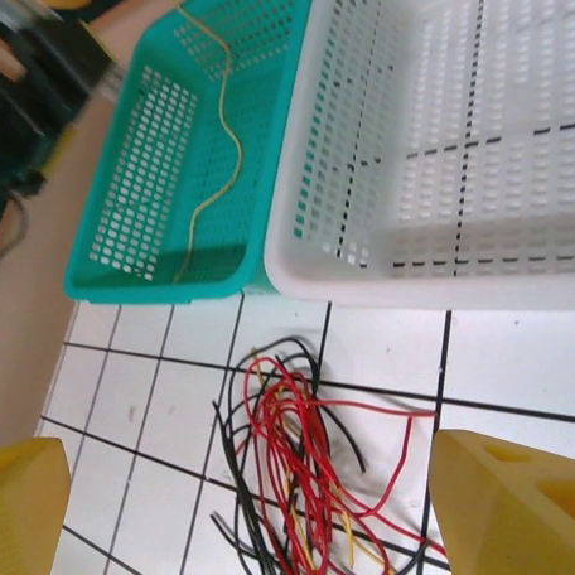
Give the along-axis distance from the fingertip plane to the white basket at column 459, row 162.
The forward offset of the white basket at column 459, row 162 from the gripper's fingertips along the gripper's pointing direction is 317 mm.
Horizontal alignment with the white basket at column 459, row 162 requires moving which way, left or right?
With respect to the fingers, the white basket at column 459, row 162 is located on the right.
